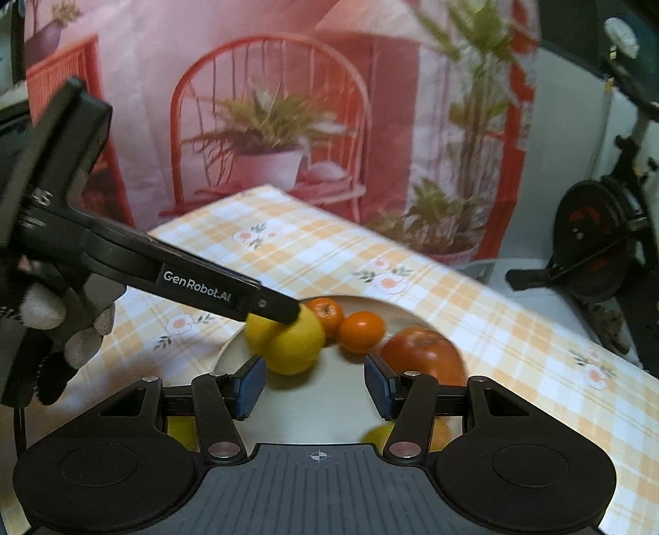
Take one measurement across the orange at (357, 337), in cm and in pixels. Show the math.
Physical span ≈ 3.8 cm
Edges: (350, 353), (371, 312)
Span in the image = √((371 − 350)² + (353 − 312)²) = 46 px
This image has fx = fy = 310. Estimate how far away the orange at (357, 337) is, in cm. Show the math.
Distance from the camera = focal length × physical span ÷ span in the image = 310 × 3.8 ÷ 46 = 25.6 cm
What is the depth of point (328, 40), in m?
0.447
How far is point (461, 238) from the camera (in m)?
0.802
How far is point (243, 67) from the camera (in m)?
0.455
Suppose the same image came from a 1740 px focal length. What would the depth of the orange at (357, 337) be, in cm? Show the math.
Distance from the camera = focal length × physical span ÷ span in the image = 1740 × 3.8 ÷ 46 = 143.7 cm
